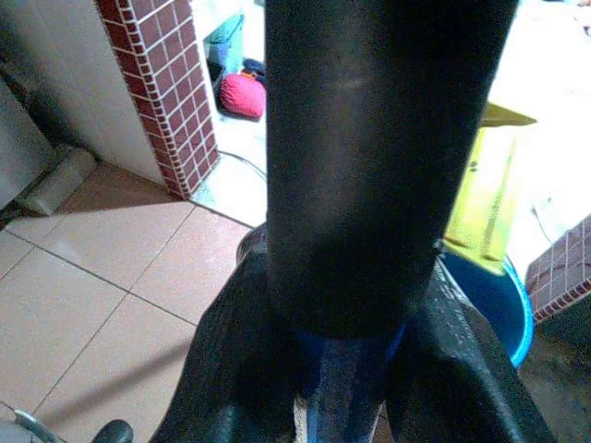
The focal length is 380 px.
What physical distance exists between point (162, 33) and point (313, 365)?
781 millimetres

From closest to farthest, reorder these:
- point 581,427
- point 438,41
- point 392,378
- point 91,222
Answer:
point 438,41 → point 392,378 → point 581,427 → point 91,222

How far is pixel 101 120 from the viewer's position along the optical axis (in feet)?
3.045

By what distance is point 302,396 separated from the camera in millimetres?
70

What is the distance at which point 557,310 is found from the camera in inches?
30.52

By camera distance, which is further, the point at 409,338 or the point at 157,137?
the point at 157,137

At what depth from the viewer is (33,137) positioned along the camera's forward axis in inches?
35.52

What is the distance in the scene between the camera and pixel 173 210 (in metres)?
0.982

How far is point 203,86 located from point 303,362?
2.984 ft

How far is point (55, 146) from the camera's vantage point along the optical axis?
101.5 centimetres

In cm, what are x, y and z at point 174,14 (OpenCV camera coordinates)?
(-22.5, -38.6, 71.0)

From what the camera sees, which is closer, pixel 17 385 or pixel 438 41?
pixel 438 41

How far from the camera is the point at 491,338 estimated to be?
0.200ft

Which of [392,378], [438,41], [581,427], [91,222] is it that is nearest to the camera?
[438,41]

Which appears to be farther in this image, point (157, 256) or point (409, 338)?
point (157, 256)

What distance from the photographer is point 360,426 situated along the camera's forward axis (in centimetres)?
7.5

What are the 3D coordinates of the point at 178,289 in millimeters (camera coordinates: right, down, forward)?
(-263, 168, 866)

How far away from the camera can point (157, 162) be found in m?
0.933

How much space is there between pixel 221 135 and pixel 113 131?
12.13 inches

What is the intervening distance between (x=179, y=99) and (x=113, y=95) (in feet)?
0.479

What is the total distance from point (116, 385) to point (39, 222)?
485mm

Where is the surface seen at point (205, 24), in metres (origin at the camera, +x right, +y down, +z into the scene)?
(-0.204, -0.451, 0.874)

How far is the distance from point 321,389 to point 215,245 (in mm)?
883
